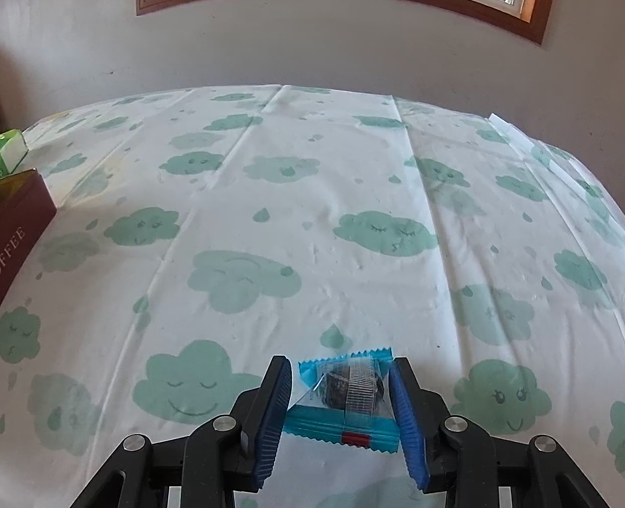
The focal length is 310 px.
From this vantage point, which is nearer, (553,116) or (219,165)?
(219,165)

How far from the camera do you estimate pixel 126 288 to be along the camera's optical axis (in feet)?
0.56

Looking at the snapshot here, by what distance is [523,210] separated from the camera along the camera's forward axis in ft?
0.82

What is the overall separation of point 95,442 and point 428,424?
0.15 m

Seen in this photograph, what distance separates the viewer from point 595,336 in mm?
149

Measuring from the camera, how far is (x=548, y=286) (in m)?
0.18

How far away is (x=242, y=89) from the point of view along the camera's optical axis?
1.487 feet

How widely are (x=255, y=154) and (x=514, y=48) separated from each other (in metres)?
1.10

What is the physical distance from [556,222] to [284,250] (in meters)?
0.27

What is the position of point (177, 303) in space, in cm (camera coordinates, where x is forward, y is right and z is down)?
(16.3, -7.7, 2.7)

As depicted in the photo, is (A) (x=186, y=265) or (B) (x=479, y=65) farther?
(B) (x=479, y=65)

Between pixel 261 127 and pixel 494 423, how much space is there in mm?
346

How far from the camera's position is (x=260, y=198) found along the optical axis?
23.2 centimetres

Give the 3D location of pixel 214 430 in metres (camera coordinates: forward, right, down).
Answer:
(0.071, -0.028, 0.047)

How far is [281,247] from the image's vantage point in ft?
0.65

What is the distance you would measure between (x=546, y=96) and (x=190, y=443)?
136.3 cm

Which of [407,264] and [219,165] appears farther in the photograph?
[219,165]

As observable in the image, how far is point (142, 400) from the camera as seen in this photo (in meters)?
0.12

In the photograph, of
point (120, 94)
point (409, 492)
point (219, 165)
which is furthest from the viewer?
point (120, 94)

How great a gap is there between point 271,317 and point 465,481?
0.13m

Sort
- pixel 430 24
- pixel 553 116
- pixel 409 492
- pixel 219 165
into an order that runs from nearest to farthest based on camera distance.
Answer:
1. pixel 409 492
2. pixel 219 165
3. pixel 430 24
4. pixel 553 116

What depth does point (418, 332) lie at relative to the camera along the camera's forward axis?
0.15 m

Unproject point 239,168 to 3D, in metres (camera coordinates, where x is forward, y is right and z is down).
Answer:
(0.264, -0.065, -0.077)
